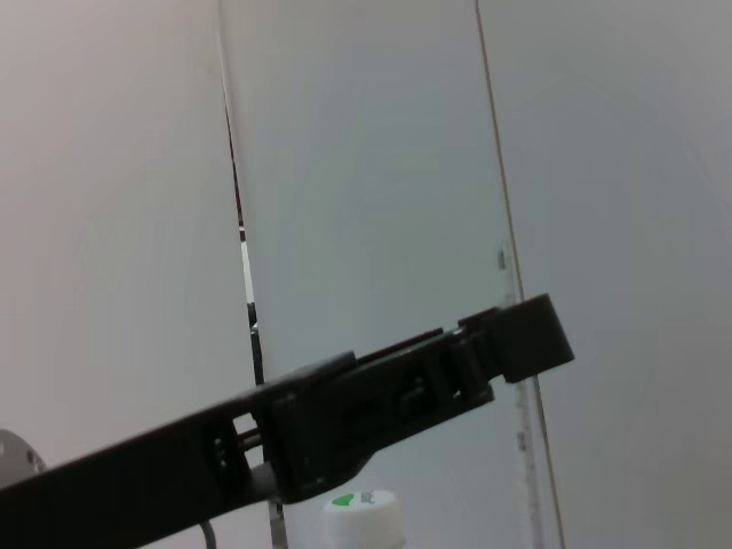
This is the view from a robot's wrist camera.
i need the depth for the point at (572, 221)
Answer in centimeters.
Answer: 48.0 cm
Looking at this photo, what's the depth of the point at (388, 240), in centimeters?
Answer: 62.9 cm
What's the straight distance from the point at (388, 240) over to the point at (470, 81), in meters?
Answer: 0.161 m
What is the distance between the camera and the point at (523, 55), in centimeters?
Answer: 50.1 cm
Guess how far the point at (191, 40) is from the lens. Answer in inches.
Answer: 32.0 in
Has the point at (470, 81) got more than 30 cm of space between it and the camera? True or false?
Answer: true
